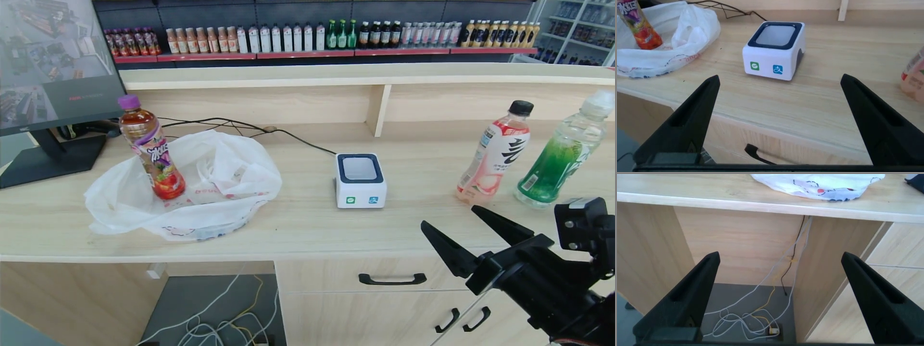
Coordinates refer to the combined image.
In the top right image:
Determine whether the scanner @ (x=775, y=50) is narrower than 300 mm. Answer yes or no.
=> yes
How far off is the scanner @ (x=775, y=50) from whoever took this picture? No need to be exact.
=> approx. 11 in
